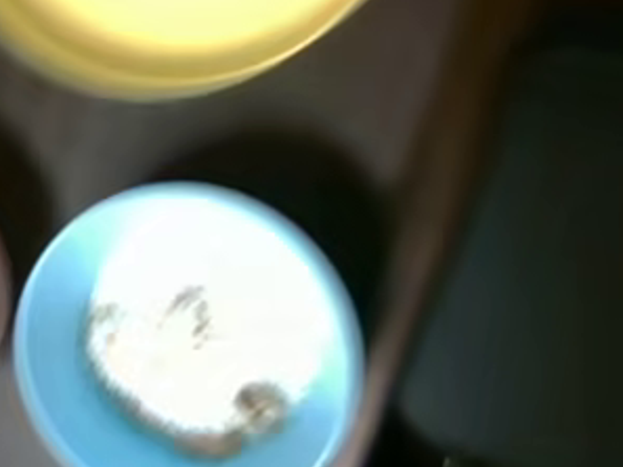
The distance between the camera and the surface at (x=238, y=294) comes out to 26.7 cm.
Seen from the camera, the surface at (x=439, y=49) lies at a depth of 25.1 cm.
Along the camera's viewing axis, the surface at (x=340, y=461) is 27.7 cm out.
The z-distance from the camera to the surface at (x=217, y=390) is 27.4 cm.
